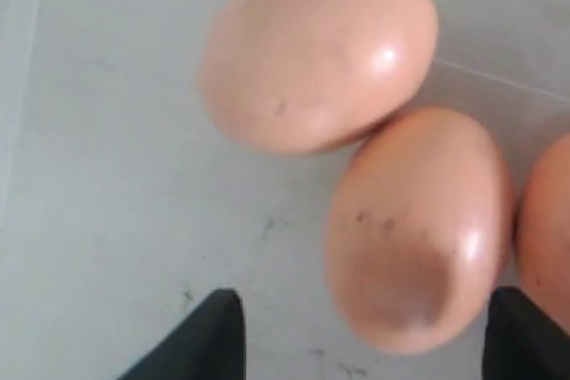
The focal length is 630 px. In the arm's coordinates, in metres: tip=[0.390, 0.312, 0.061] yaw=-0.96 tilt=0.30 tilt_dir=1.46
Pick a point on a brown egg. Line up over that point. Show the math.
Brown egg: pixel (420, 221)
Going straight down, the gripper lands at: (382, 302)
Offset right in the picture ~ 0.008 m
Offset up in the picture ~ 0.018 m
Picture right, in the arm's axes = (cos(yaw), sin(yaw)) = (cos(-0.96), sin(-0.96)) = (0.574, -0.819)
Picture up, in the arm's axes = (-sin(yaw), cos(yaw)) = (0.819, 0.574)
Move = offset right * picture right + offset up * picture up = 0.008 * (0.574, -0.819) + 0.018 * (0.819, 0.574) = (0.019, 0.004) m
New position = tip + move = (0.390, 0.312) + (0.019, 0.004) = (0.409, 0.316) m
Length of the move = sqrt(0.019**2 + 0.004**2) = 0.019 m
Already lined up (within 0.02 m)? 0.019 < 0.02, so yes
